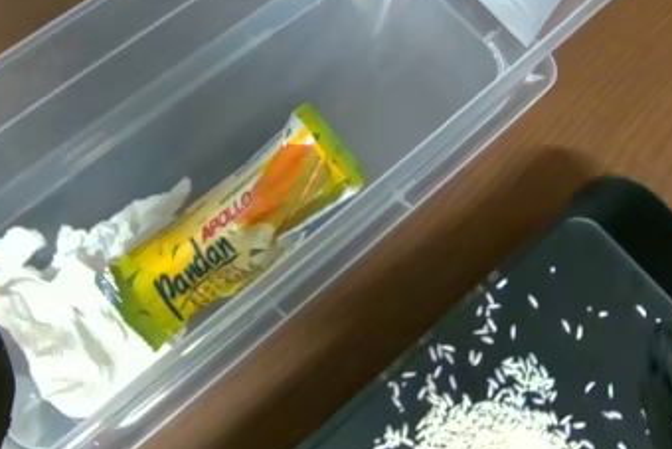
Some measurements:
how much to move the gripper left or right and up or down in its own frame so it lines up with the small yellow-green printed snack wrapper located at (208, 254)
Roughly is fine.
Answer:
left: 5 cm and down: 10 cm
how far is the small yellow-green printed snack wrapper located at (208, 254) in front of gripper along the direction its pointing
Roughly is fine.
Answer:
~18 cm
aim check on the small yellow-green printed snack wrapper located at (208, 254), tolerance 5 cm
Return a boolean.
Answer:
false
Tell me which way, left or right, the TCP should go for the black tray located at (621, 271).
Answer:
right
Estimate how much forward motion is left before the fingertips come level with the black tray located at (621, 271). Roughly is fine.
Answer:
~20 cm
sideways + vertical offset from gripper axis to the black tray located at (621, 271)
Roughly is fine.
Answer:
right: 15 cm and down: 12 cm
